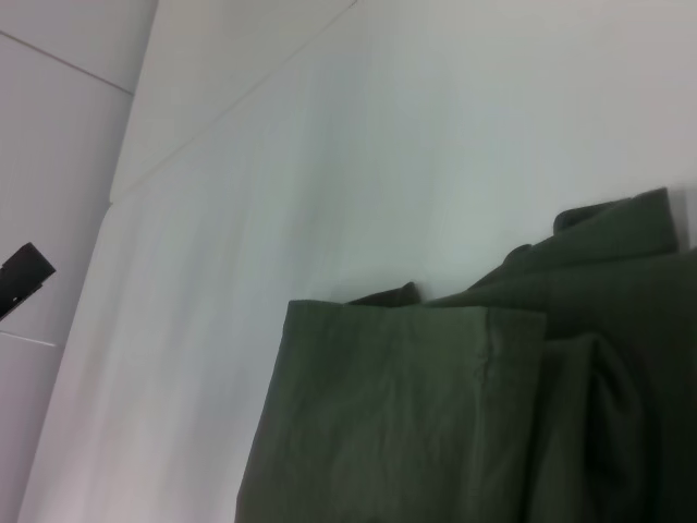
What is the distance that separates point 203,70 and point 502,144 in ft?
1.758

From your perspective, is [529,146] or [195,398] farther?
[195,398]

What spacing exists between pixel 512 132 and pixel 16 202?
847 mm

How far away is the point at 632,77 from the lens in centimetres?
27.0

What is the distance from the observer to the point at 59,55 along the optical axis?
1.017 m

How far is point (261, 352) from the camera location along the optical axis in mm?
448

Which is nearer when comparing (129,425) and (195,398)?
(195,398)

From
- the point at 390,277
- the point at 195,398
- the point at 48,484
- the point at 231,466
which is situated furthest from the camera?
the point at 48,484

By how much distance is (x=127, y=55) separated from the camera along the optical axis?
3.567ft

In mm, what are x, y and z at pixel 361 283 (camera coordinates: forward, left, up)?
(378, -4, -11)

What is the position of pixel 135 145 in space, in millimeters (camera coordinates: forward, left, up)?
(922, 304, 167)

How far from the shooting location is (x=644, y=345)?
0.717 ft

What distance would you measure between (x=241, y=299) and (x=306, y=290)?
0.093 metres

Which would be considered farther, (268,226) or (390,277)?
(268,226)

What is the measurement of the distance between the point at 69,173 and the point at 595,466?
0.961 metres

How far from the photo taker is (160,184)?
767mm

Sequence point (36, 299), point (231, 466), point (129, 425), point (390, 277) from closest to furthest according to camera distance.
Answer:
point (390, 277) < point (231, 466) < point (129, 425) < point (36, 299)

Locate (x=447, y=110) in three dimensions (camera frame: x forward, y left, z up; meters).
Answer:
(0.362, -0.051, 0.085)

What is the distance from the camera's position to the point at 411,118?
389 mm

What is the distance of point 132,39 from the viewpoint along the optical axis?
43.15 inches

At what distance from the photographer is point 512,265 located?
0.891 ft

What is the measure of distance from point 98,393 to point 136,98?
486 mm

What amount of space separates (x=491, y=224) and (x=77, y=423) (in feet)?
2.011
